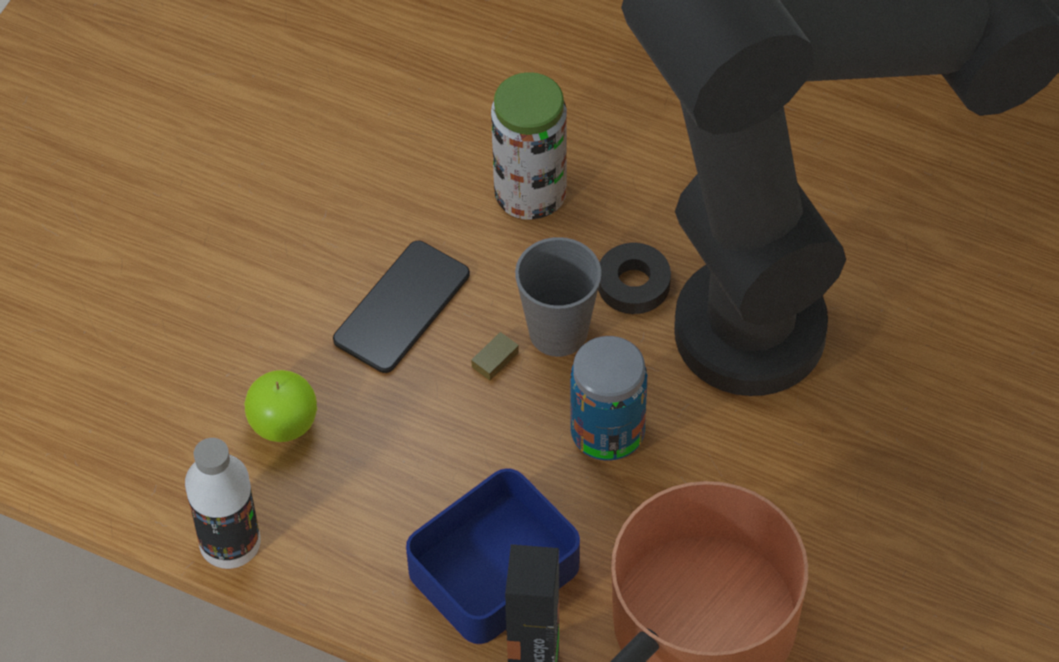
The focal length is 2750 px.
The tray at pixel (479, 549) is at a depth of 249cm.
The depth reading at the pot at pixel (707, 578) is 247cm.
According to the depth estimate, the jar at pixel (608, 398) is 245cm from the camera.
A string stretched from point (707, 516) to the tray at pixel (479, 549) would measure 21cm.
